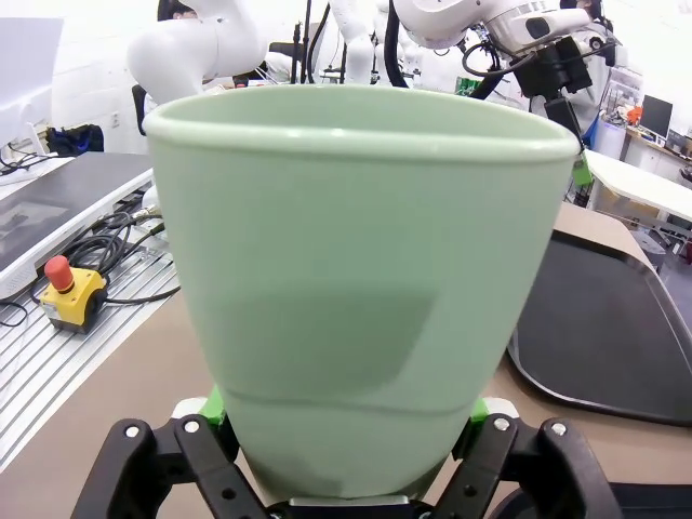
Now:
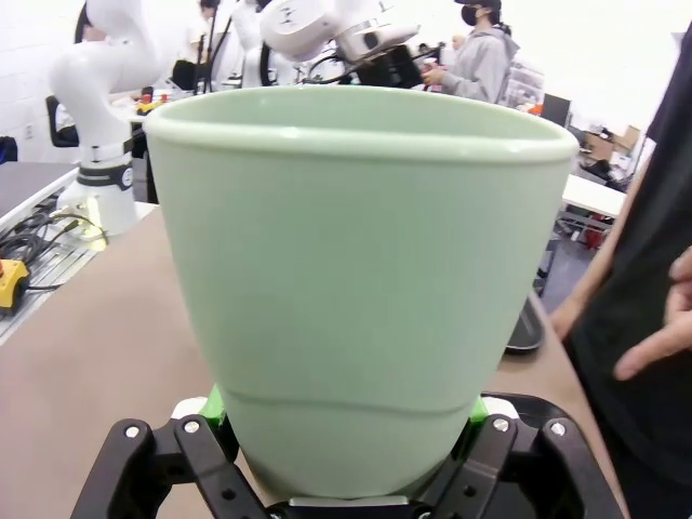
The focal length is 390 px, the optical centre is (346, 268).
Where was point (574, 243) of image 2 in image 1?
[674, 256]
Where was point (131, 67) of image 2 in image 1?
[228, 49]
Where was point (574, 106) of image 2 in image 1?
[675, 110]
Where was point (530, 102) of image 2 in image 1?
[629, 103]
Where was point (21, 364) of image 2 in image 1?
[85, 435]
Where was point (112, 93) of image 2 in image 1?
[206, 80]
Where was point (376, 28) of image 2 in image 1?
[541, 14]
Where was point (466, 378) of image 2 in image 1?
on the gripper
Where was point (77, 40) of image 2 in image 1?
[161, 17]
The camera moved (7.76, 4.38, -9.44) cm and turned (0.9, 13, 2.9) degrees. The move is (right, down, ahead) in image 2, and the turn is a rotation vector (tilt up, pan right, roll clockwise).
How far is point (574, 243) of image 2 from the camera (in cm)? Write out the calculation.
Same point in image 1: (674, 256)
Lens distortion: too large to triangulate
Depth by eye ≈ 328.5 cm
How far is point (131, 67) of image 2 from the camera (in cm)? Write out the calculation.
Same point in image 1: (228, 49)
Lens distortion: too large to triangulate
Depth by eye ≈ 58.6 cm
